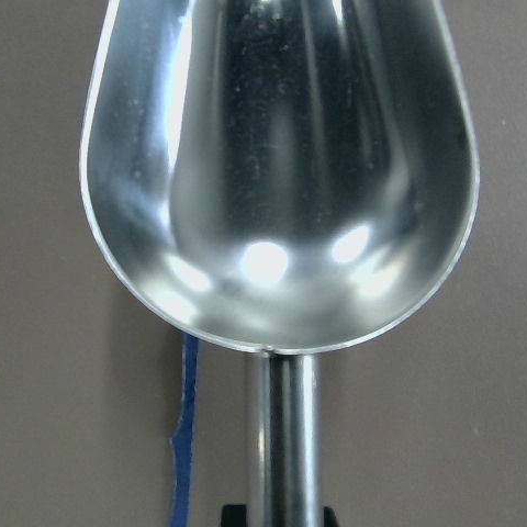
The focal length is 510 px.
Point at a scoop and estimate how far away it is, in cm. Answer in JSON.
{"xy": [279, 154], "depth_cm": 13.8}
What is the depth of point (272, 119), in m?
0.140
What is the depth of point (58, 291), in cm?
22.0
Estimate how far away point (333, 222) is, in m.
0.133
